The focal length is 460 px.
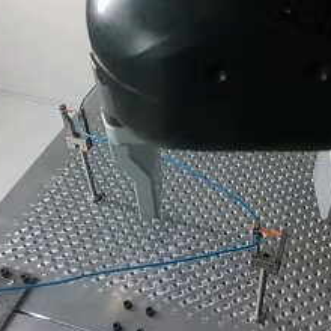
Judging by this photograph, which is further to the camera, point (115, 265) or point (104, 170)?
point (104, 170)

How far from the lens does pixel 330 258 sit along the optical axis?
594mm

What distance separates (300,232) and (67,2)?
1.375 m

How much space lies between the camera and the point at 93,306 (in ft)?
1.873

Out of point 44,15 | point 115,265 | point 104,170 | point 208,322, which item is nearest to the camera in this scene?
point 208,322

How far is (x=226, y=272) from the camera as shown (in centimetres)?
59.1

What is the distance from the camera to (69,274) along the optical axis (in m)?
0.609

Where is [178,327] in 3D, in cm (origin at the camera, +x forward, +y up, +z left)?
(54.1, -19.2, -1.5)

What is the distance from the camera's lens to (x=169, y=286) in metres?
0.583

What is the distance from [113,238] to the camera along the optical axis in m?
0.647

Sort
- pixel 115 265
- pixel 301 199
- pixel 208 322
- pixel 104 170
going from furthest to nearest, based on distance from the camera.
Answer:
pixel 104 170
pixel 301 199
pixel 115 265
pixel 208 322

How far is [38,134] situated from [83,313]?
4.874ft

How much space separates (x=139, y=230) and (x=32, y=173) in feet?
0.714

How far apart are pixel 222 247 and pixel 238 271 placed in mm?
44

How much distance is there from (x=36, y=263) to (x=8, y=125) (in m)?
1.505

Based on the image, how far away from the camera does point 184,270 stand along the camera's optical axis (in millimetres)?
599

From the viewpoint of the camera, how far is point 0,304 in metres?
0.579

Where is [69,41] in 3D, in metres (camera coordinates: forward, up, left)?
(1.819, 0.478, 0.365)

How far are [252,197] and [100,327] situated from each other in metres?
0.287

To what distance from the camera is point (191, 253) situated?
61.8cm

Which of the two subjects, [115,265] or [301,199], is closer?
[115,265]

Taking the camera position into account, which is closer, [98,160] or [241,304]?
[241,304]

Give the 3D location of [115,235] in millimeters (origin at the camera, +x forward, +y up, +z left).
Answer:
(652, -99, 71)
